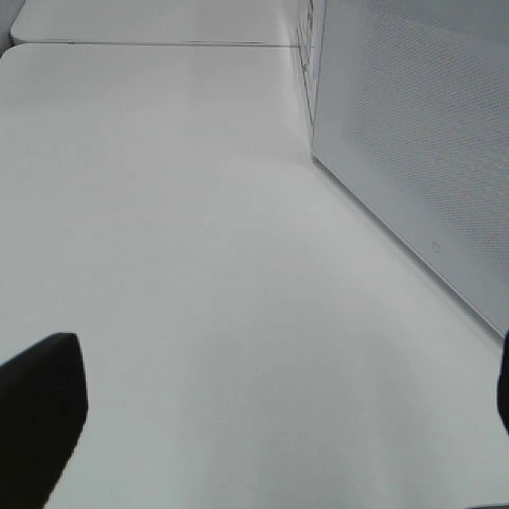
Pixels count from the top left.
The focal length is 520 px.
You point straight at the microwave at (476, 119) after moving 4.8 inches to the right and 0.8 inches up.
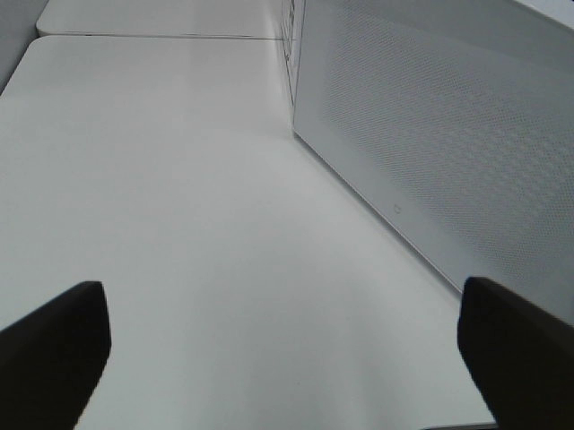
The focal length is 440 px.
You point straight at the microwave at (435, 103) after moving 4.7 inches to the right and 0.7 inches up.
